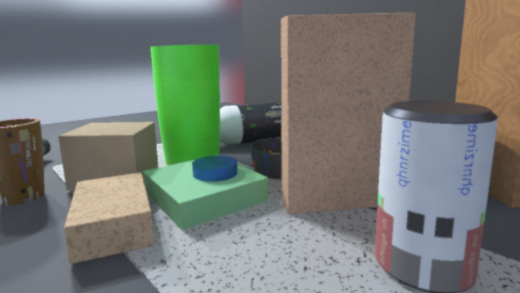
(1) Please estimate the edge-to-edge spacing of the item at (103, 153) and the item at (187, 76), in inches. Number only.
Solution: 0.5
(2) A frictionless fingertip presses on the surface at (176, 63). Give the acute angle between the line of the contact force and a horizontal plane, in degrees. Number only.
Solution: 0
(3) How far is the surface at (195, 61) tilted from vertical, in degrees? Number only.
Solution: 0
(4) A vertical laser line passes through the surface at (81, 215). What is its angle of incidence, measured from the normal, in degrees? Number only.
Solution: 0
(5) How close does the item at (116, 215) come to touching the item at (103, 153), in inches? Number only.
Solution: 1.1
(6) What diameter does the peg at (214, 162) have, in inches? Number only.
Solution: 2.1
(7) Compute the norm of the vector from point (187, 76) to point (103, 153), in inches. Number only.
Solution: 5.8
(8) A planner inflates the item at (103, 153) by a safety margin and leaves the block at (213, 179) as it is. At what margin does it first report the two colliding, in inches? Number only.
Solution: 0.4
